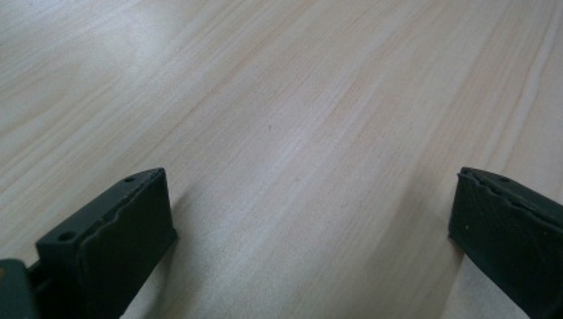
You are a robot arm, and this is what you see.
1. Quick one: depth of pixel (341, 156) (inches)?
Approximately 4.4 inches.
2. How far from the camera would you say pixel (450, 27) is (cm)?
About 14.4 centimetres.
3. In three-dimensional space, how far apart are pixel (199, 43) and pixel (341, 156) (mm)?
Around 87 millimetres.
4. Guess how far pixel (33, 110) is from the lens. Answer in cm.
Depth: 12.0 centimetres.
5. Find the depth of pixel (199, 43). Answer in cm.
13.8 centimetres.
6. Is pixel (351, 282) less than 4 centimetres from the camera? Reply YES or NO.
NO
